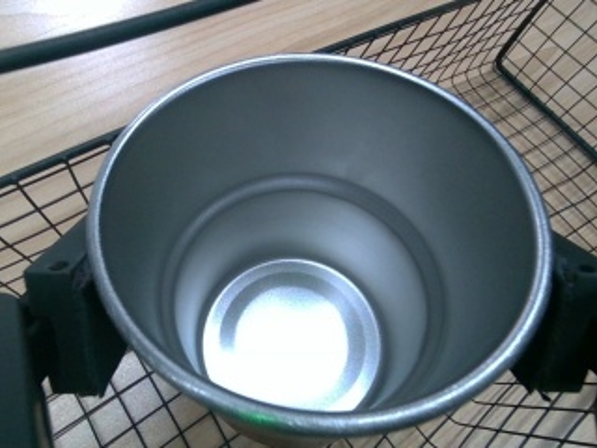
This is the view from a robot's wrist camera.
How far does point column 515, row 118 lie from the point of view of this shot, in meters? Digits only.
0.260
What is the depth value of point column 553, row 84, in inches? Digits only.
11.0
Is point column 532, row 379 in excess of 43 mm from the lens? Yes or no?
yes
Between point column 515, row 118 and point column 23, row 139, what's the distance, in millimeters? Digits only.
283
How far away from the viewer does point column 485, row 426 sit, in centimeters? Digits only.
17.4
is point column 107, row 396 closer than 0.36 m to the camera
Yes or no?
yes
